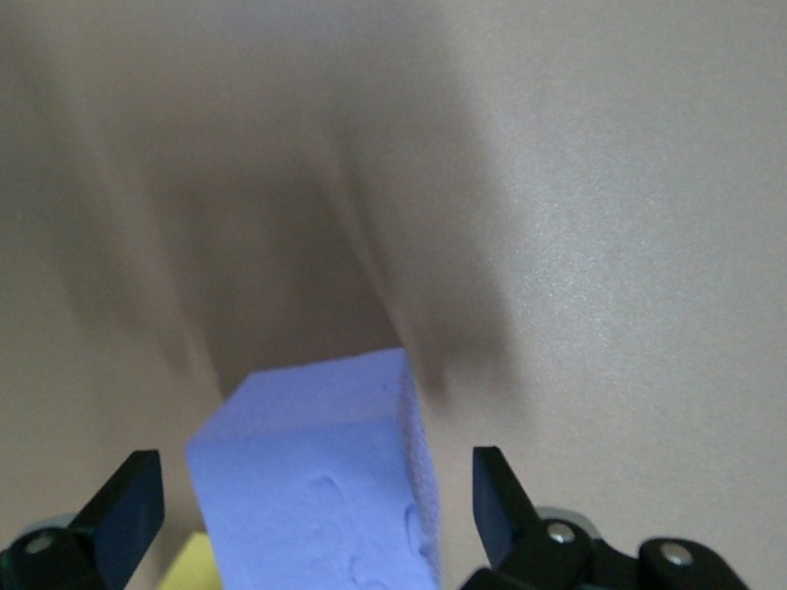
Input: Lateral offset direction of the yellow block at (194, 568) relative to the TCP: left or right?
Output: left
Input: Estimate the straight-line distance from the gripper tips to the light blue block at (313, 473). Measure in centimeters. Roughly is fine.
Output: 3 cm
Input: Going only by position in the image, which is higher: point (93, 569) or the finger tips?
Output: the finger tips
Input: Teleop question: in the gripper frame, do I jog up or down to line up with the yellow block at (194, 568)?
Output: down
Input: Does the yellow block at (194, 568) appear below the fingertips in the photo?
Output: yes
